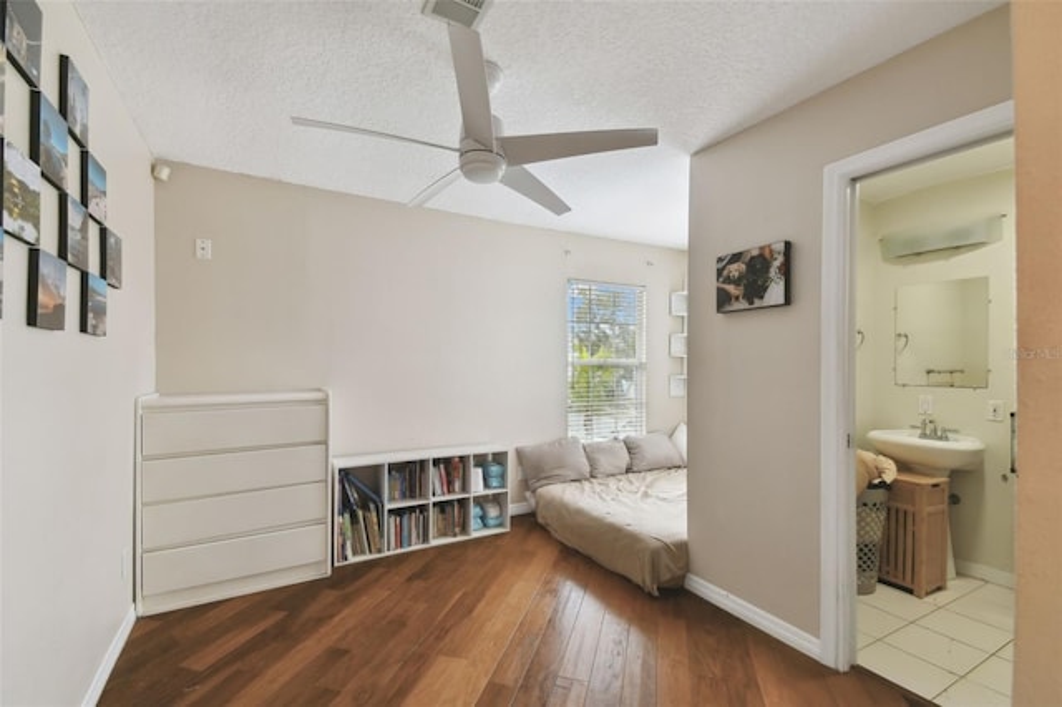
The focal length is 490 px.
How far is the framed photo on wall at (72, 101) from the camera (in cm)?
160.8
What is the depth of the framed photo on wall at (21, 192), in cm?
126.5
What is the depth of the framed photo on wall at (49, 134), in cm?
142.1
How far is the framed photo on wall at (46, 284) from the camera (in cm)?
139.9
